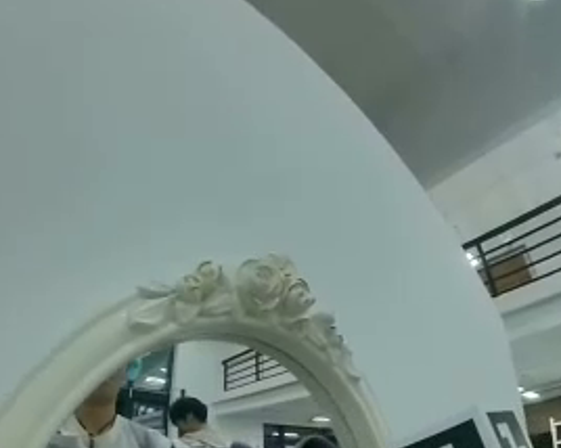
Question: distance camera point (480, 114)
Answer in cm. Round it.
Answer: 435 cm

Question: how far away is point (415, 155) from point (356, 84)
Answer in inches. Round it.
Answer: 53 in

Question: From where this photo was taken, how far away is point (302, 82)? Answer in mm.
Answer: 1019 mm

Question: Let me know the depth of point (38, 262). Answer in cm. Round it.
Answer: 22 cm

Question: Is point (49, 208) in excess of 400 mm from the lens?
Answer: no

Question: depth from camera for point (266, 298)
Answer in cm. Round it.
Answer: 33 cm

